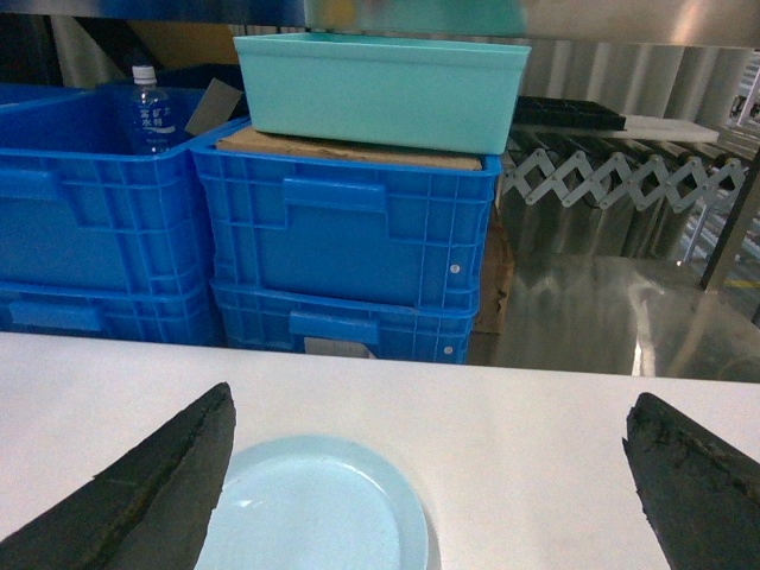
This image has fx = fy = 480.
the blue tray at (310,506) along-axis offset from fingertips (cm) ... 15.7
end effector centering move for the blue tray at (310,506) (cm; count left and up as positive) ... [6.9, -25.3]
